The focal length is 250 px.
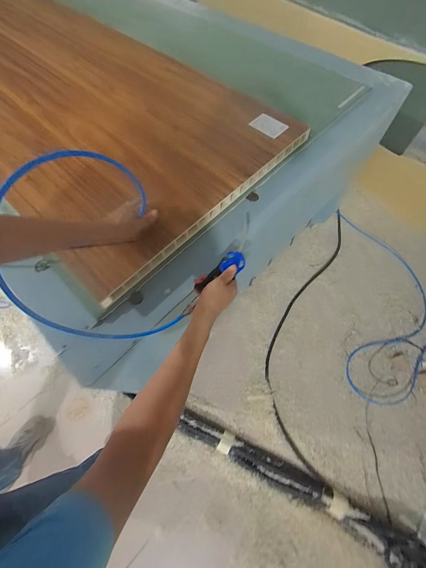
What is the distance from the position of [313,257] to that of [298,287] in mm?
242

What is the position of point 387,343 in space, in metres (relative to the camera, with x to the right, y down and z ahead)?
(0.930, 0.319, 1.339)

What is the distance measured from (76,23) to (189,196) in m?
1.22

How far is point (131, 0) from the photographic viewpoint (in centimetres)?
148.6

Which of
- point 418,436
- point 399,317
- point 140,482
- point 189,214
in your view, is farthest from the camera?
point 399,317

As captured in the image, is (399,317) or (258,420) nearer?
(258,420)

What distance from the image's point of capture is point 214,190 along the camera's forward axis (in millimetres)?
691

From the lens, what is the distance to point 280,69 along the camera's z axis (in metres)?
1.03

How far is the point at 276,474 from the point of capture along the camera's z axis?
1087mm

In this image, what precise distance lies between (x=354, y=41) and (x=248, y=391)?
2032 mm

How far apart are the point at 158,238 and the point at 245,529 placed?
3.972 ft

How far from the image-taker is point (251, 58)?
1.11 m

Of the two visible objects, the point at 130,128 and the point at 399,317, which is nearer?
the point at 130,128

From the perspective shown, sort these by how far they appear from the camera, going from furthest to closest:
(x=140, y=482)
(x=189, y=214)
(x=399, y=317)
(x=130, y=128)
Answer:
(x=399, y=317) > (x=130, y=128) > (x=189, y=214) > (x=140, y=482)

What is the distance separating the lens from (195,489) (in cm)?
109.5

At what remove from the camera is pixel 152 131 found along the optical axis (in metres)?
0.82

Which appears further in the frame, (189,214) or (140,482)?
(189,214)

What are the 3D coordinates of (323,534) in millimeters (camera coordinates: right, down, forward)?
(443, 1002, 1004)

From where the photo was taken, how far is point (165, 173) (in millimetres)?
738

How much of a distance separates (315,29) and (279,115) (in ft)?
4.35

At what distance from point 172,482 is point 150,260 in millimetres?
1066

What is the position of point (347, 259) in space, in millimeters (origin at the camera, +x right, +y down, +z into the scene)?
(816, -146, 1522)

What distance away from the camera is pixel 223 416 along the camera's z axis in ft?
3.95
